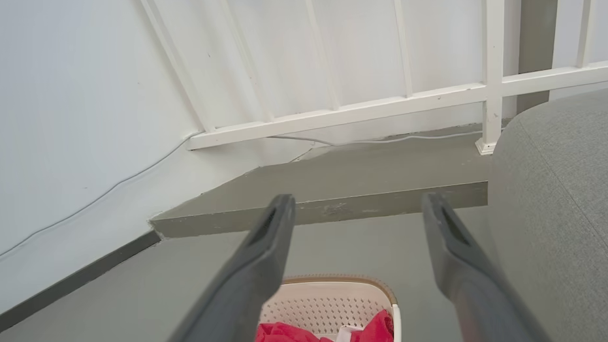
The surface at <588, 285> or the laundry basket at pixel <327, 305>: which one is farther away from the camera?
The laundry basket at pixel <327, 305>.
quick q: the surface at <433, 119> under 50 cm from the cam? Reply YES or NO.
NO.
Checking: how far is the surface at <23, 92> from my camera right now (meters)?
0.787 m.
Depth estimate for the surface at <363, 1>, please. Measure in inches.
35.4 in.
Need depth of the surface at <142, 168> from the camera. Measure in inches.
37.6 in.
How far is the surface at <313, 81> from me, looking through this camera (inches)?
41.2 in.
